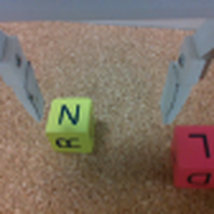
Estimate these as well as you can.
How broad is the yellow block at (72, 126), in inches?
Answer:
Just about 1.5 inches.
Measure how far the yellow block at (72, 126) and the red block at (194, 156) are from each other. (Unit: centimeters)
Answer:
That's roughly 9.6 centimeters.
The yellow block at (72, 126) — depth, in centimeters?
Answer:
It's about 21.7 centimeters away.
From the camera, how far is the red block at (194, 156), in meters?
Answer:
Around 0.195 meters.
